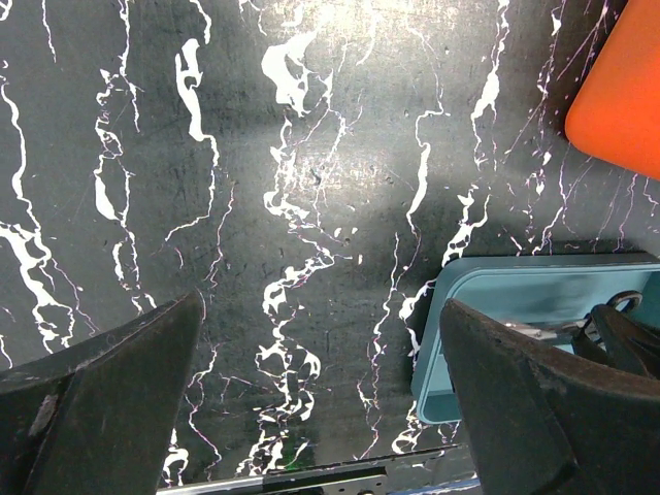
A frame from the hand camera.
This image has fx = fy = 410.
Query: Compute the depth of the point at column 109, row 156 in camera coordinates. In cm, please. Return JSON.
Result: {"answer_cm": 22.7}
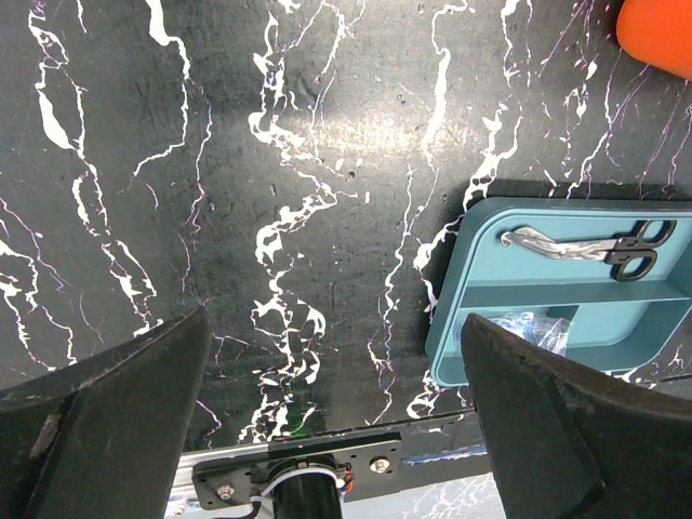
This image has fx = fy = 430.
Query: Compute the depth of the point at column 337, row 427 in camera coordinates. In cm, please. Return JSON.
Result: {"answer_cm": 38.7}
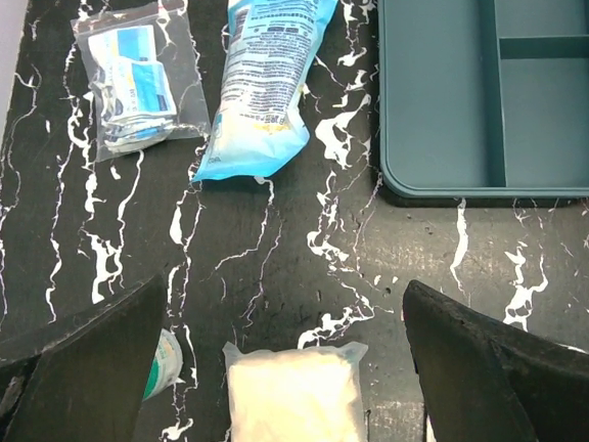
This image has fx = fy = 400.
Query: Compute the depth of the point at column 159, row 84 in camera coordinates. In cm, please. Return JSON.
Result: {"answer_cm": 29.7}
